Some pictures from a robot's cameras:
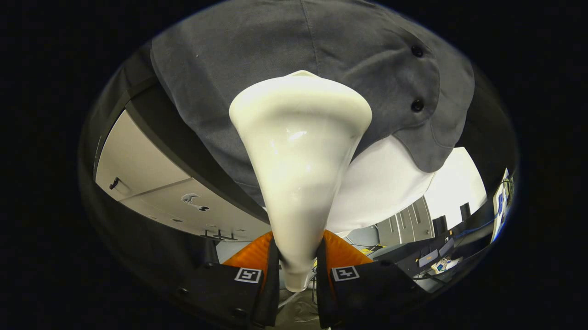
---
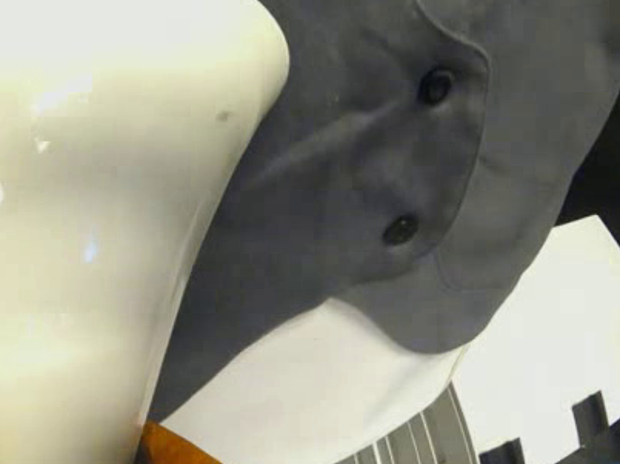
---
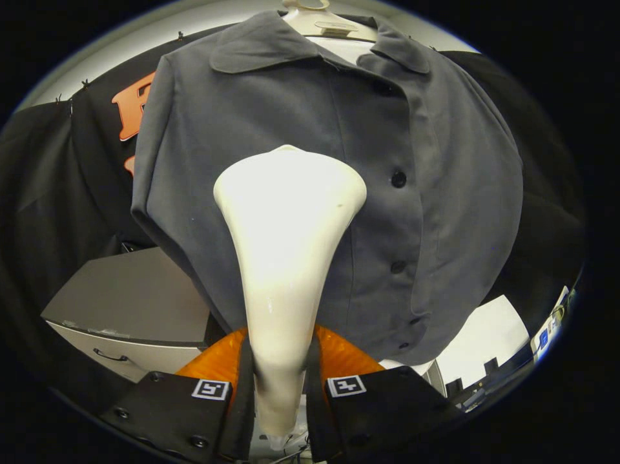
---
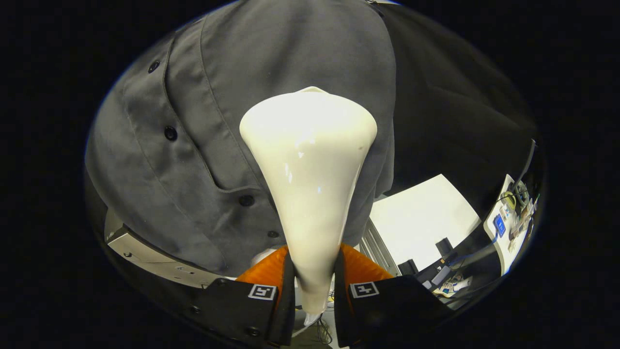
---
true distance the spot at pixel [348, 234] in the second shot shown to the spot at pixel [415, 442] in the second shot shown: 27.9 inches
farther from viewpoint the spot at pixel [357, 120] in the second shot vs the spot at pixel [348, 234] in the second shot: the spot at pixel [348, 234] in the second shot
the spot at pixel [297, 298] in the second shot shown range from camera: 8.9 inches
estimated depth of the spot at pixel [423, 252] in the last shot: 16.3 inches
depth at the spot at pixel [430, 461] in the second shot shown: 27.9 inches
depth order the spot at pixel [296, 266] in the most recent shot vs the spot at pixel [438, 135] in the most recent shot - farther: the spot at pixel [438, 135] in the most recent shot
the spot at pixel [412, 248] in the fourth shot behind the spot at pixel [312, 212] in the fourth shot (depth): 13.9 inches
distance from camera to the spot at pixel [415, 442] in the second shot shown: 30.3 inches
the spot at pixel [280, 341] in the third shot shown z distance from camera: 3.8 inches
